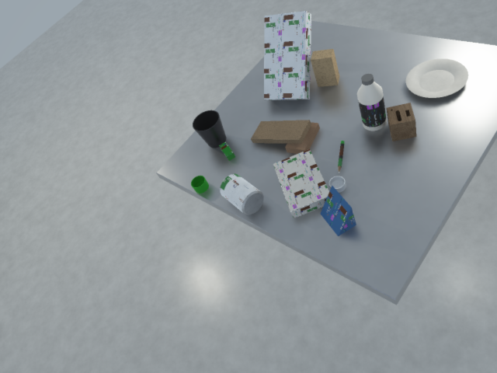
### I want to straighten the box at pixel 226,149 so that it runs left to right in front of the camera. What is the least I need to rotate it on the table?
63°

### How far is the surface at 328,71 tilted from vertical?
0°

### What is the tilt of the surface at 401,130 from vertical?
0°

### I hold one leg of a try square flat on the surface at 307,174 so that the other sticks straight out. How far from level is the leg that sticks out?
90°

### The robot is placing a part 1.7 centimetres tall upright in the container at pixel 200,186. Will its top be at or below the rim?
Yes

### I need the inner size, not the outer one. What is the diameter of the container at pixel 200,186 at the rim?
4.3 centimetres

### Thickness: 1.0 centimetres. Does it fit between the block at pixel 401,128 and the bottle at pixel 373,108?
No

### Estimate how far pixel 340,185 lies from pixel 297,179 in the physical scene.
11.5 centimetres

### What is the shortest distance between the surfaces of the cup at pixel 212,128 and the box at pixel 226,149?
1.5 centimetres

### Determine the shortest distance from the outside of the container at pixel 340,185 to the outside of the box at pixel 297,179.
0.8 centimetres

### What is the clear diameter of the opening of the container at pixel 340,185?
3.8 centimetres

